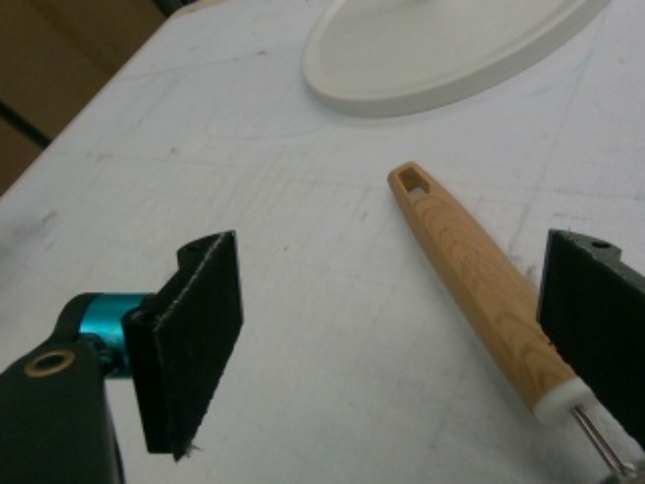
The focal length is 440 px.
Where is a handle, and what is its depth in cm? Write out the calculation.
Position in the image: (490, 291)
Endpoints: (459, 307), (515, 270)
Size in the image = sqrt((515 - 459)^2 + (307 - 270)^2) = 67 px
Physical size ≈ 2.2 cm
Depth = focal length * physical size / size in the image = 440 * 2.2 / 67 = 14.4 cm
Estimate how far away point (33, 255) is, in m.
0.381
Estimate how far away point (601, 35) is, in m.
0.203
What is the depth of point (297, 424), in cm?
16.4
